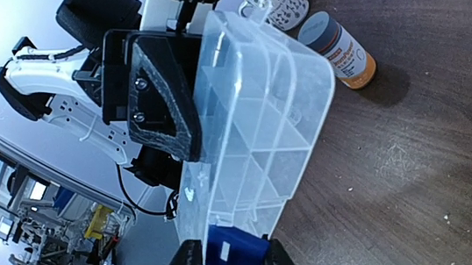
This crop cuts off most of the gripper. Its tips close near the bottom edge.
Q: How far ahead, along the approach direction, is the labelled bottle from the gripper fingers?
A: about 26.0 centimeters
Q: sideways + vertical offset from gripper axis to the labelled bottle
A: right: 10.6 centimeters, then up: 1.9 centimeters
